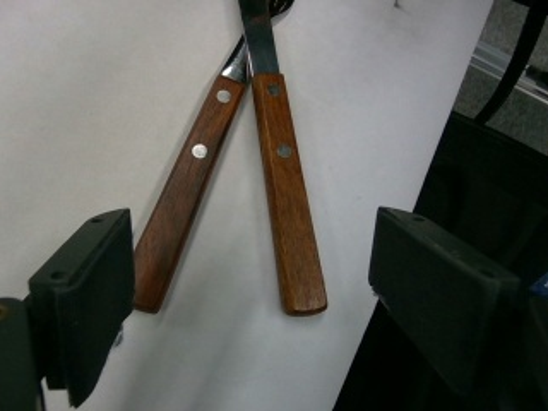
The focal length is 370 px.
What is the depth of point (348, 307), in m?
0.143
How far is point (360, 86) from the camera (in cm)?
17.3
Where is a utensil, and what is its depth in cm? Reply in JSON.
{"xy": [165, 235], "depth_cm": 13.3}
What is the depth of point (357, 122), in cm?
16.7
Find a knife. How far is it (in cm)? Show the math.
Position in the image: (300, 281)
Endpoints: (263, 159), (298, 153)
Size in the image = √((298 − 263)² + (159 − 153)²) = 36 px
True size ≈ 1.4 cm
Depth = focal length × true size / size in the image = 370 × 1.4 / 36 = 14.4 cm
